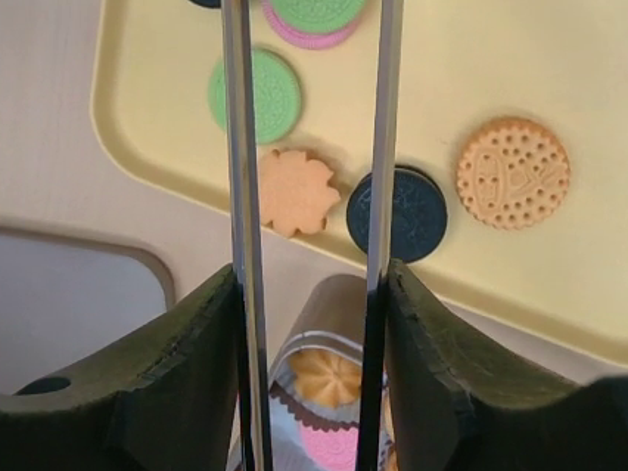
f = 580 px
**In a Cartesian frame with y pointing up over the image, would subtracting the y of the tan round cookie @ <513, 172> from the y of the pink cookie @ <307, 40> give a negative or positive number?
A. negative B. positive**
B

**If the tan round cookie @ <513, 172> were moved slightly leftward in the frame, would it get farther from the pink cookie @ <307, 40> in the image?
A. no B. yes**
A

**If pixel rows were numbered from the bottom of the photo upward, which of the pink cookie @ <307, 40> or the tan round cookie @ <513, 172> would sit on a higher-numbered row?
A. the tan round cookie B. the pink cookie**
B

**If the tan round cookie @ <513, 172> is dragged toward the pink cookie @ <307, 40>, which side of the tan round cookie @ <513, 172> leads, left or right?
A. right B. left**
B

